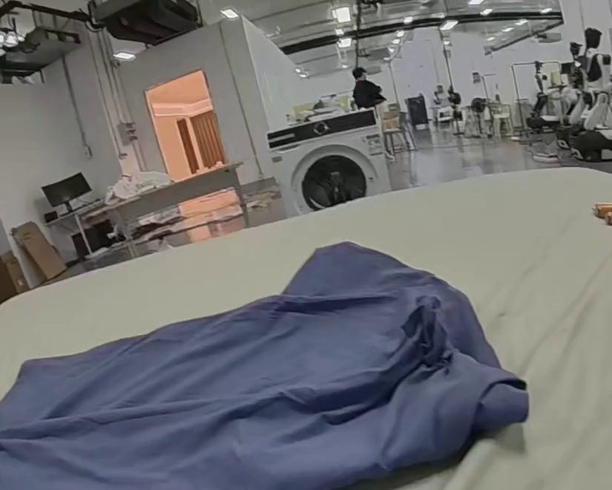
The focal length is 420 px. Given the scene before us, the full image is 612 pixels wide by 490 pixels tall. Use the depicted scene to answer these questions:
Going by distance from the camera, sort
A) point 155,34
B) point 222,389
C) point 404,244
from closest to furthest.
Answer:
point 222,389
point 404,244
point 155,34

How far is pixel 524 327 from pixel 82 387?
527mm

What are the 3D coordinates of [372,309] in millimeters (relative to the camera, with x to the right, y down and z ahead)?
(76, 73, 475)

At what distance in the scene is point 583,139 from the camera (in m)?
4.023

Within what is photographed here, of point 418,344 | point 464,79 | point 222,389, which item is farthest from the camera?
point 464,79

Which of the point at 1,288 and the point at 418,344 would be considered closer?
the point at 418,344

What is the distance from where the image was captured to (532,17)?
7.079 m

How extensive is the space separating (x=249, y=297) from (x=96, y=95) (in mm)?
7184

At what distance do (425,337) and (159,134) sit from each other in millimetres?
7785

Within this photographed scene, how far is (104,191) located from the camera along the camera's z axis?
6729 millimetres

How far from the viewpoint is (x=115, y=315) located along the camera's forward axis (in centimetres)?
76.1

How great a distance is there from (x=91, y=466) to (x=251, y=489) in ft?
0.581

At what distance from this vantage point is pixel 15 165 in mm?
5303

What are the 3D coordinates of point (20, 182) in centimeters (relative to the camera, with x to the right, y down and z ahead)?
(-415.7, -111.0, 534.2)

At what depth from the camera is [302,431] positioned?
0.989 ft

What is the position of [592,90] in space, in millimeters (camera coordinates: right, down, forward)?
(3231, -1978, 4041)

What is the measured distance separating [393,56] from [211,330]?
8.515 metres

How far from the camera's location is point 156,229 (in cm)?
654.0

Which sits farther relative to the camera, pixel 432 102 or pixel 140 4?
pixel 432 102

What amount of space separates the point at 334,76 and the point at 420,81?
173.8 centimetres

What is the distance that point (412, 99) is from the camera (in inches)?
309.22

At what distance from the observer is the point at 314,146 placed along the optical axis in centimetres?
223.9

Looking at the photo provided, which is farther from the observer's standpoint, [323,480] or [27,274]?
[27,274]
